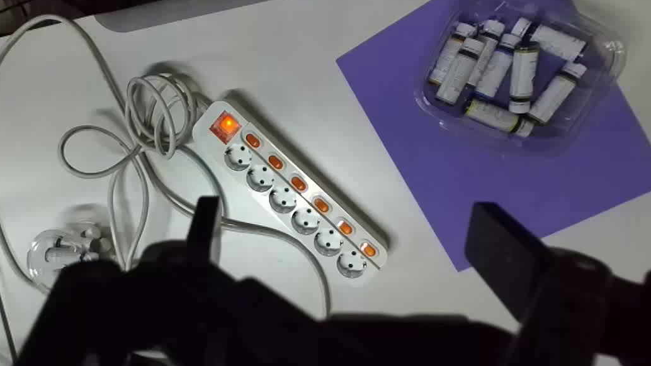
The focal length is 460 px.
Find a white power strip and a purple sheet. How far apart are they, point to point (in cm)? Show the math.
White power strip: at (236, 144), depth ~ 62.4 cm
Purple sheet: at (555, 190), depth ~ 57.3 cm
Offset across the image ~ 40.3 cm
Depth offset = 62.4 - 57.3 = 5.1 cm
Total distance = sqrt(offset across the image**2 + depth offset**2) = sqrt(40.3**2 + 5.1**2) = 40.6 cm
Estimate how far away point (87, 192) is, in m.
0.750
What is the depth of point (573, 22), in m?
0.519
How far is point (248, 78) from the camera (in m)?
0.641
